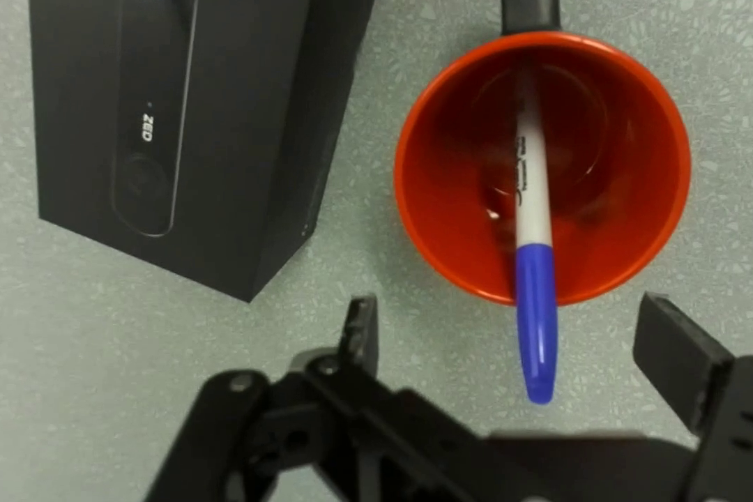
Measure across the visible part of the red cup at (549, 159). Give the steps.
True size ≈ 8.6 cm
Edges: (456, 283), (628, 55)
Size in the image = √((628 - 456)² + (283 - 55)²) = 286 px
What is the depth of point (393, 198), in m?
0.263
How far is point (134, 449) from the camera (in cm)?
40.9
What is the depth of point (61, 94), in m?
0.191
